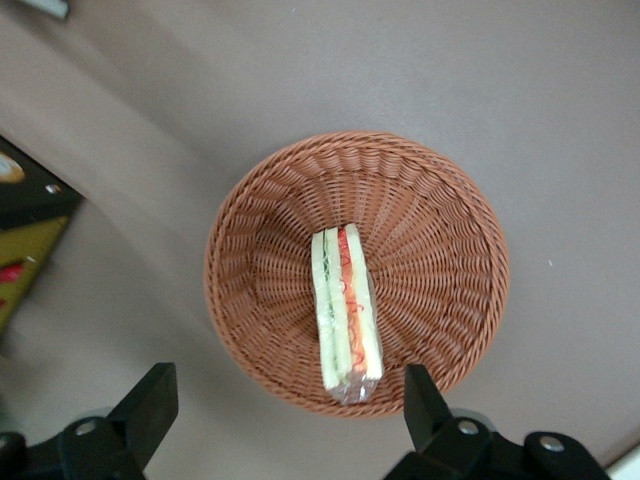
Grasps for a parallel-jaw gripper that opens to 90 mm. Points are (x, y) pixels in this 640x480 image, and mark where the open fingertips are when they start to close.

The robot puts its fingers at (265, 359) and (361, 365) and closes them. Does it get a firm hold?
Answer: No

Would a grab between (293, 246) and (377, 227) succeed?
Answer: No

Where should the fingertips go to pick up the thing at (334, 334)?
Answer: [[303, 351], [397, 338]]

